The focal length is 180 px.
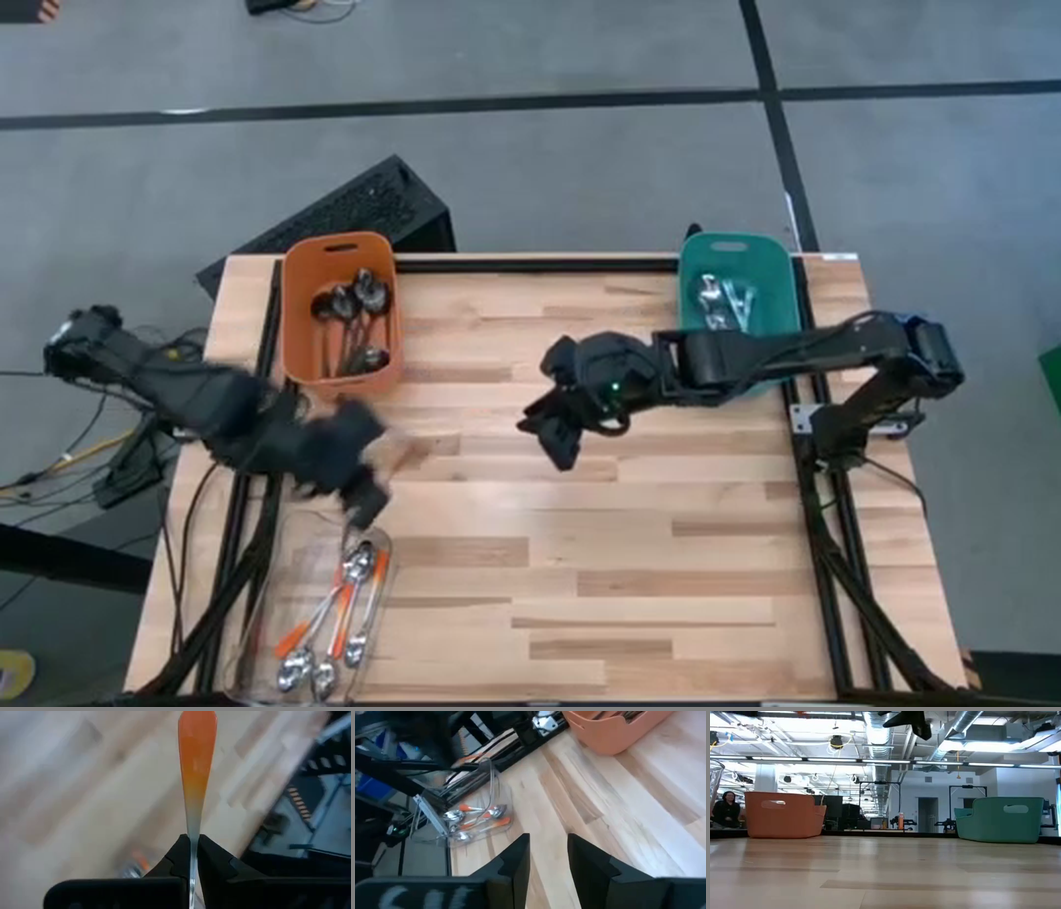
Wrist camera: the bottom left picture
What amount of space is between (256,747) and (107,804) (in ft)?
1.169

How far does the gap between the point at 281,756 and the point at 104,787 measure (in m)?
0.434

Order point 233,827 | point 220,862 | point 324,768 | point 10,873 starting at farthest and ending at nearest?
point 324,768 > point 233,827 > point 10,873 > point 220,862

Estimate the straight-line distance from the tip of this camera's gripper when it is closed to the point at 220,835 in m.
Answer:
0.297

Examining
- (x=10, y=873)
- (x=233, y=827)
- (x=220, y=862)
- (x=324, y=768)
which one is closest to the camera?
(x=220, y=862)

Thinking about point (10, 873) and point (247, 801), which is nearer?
point (10, 873)

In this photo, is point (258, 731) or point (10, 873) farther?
point (258, 731)

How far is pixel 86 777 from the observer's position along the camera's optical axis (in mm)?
273

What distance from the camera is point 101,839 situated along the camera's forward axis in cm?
28.9

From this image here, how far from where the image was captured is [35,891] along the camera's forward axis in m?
0.255

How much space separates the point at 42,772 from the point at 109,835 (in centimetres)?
13.1

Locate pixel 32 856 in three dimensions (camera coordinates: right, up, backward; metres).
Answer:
(-0.207, -0.064, -0.251)

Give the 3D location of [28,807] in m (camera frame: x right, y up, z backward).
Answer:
(-0.208, 0.006, -0.245)

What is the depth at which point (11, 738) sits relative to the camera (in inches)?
9.18

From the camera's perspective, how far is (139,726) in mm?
302

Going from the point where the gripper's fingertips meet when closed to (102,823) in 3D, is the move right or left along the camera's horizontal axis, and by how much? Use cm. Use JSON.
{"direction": "left", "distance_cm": 13.2}

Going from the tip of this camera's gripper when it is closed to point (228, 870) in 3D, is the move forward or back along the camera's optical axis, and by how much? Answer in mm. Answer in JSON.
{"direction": "back", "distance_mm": 46}

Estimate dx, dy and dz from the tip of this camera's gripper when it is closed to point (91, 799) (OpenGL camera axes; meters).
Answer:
(-0.145, 0.039, -0.169)

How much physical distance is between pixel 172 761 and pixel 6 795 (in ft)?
0.820

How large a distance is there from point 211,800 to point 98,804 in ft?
0.713

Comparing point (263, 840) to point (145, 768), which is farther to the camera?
point (263, 840)

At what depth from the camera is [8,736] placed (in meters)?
0.232

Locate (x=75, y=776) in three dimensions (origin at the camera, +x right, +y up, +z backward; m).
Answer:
(-0.154, 0.053, -0.267)

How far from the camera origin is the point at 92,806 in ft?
0.918

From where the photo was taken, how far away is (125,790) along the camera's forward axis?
0.983ft

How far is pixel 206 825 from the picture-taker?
0.373 m

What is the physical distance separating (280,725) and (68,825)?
20.45 inches
